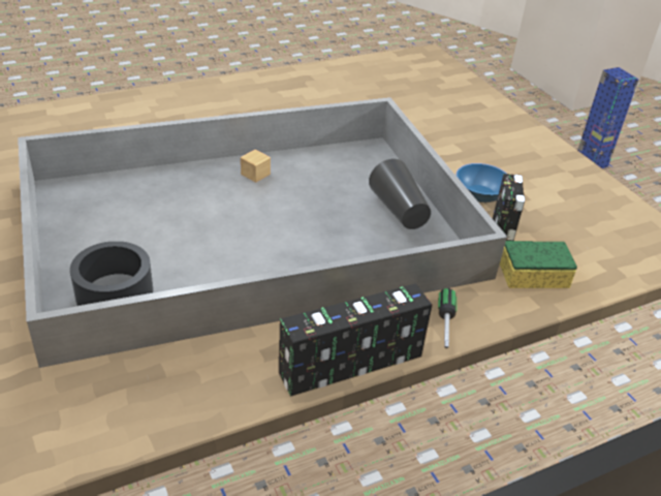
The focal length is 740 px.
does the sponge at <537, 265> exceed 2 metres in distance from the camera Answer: No.
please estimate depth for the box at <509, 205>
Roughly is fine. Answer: About 1.04 metres from the camera.
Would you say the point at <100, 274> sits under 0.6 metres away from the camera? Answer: No.
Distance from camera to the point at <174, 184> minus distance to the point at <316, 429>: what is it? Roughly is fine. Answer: That's about -0.71 metres.
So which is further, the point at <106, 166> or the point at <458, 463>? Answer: The point at <458, 463> sits farther back.
